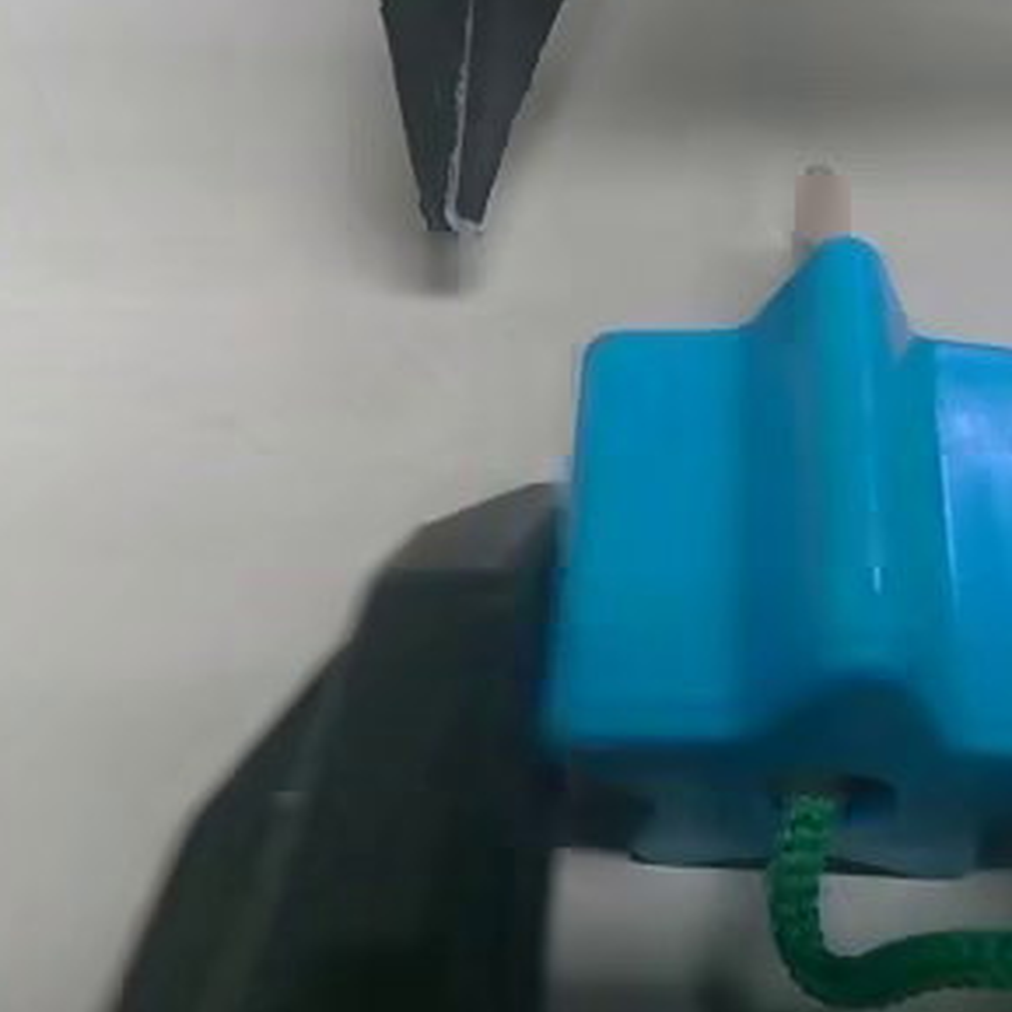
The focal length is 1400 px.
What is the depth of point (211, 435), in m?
0.109
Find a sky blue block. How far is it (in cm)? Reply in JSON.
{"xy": [828, 583], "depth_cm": 7.3}
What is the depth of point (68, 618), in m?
0.100
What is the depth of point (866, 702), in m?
0.071
